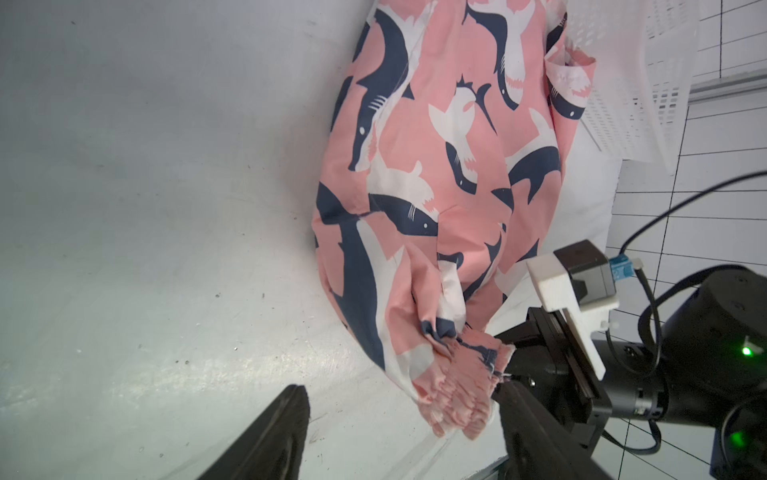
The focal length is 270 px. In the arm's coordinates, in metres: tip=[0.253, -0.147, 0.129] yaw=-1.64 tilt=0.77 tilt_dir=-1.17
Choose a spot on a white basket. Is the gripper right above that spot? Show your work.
White basket: at (637, 35)
Going straight down, the gripper lands at: (277, 299)
Error right in the image ≈ 0.334 m
Error up in the image ≈ 0.215 m
Image right, in the arm's axes = (cos(yaw), sin(yaw)) = (cos(-1.64), sin(-1.64)) = (-0.069, -0.998)
Image up, in the arm's axes = (-sin(yaw), cos(yaw)) = (0.998, -0.069)
Move = error right × image right + error up × image up = 0.334 × (-0.069, -0.998) + 0.215 × (0.998, -0.069) = (0.192, -0.348) m
Target = tip + move = (0.253, -0.147) + (0.192, -0.348) = (0.445, -0.495) m
Distance to move = √(0.192² + (-0.348)²) = 0.397 m
Lined up (within 0.02 m)? 0.397 ≥ 0.02, so no
